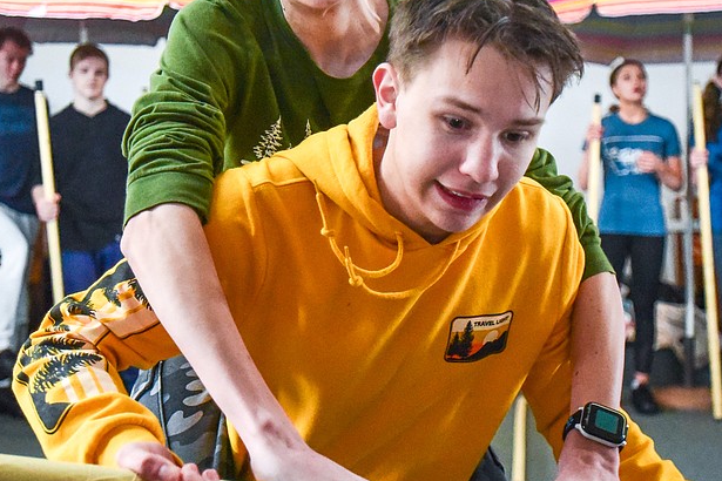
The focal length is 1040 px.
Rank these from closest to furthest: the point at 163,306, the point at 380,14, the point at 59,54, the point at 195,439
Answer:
the point at 163,306 < the point at 195,439 < the point at 380,14 < the point at 59,54

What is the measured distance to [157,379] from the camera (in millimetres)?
1289

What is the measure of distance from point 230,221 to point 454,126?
10.5 inches

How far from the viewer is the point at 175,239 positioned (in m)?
1.06

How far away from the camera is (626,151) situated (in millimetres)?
4254

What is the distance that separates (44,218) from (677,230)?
321cm

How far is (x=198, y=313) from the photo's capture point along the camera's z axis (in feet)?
3.35

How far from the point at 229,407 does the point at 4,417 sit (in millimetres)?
3593

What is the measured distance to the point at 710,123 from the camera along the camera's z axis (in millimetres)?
4314

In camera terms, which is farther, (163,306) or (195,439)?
(195,439)

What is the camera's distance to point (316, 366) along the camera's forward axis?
46.7 inches

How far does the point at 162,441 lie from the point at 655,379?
4181 mm

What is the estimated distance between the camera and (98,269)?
4349 millimetres

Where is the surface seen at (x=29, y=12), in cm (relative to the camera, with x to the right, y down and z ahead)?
(-112, -77, 354)

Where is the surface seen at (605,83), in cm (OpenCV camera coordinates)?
(165, -106, 694)

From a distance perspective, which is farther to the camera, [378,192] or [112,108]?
[112,108]

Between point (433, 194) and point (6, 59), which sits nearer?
point (433, 194)

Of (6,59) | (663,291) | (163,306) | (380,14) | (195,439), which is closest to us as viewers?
(163,306)

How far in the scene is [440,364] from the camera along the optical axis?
3.99 ft

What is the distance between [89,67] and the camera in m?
4.20

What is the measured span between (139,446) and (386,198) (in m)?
0.40

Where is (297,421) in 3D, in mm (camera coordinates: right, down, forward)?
(-72, 208, 1210)

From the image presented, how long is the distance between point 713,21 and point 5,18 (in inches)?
124
